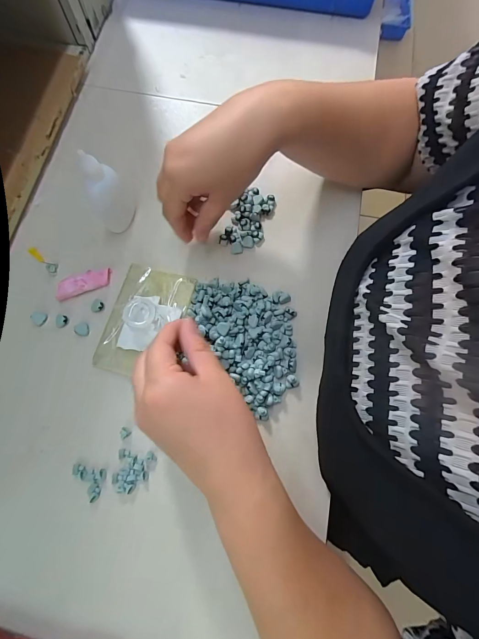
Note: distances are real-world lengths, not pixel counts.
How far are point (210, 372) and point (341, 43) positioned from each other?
0.460m

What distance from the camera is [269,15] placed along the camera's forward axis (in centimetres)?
42.6

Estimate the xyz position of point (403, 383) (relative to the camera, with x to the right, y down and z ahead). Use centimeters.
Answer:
(9.7, 3.8, 18.9)

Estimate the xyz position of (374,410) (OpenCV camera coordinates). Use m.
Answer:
(0.085, 0.057, 0.201)

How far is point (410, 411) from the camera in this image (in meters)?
0.182

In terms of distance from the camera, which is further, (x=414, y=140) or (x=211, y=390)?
(x=414, y=140)

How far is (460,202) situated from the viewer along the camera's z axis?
19.1 cm

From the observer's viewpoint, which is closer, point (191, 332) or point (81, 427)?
point (191, 332)

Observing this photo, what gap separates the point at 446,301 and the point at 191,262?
22.5cm

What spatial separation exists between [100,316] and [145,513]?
178 millimetres

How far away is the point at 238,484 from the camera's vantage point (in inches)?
7.35

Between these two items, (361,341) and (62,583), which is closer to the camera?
(361,341)

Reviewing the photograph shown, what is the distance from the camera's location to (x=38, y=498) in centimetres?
27.3

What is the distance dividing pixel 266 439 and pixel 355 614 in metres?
0.123

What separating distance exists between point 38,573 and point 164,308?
0.234 meters

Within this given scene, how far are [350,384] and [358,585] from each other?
0.141m

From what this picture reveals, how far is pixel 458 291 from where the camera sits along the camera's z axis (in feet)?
0.569

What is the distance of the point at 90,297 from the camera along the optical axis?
0.314m

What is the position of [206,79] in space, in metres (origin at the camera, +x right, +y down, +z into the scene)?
(-0.041, -0.295, 0.394)

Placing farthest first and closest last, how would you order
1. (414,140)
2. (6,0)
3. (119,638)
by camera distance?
(6,0), (414,140), (119,638)

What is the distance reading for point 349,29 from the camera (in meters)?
0.418

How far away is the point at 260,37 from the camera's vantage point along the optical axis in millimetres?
412

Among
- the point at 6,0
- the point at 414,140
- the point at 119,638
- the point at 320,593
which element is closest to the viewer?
the point at 320,593
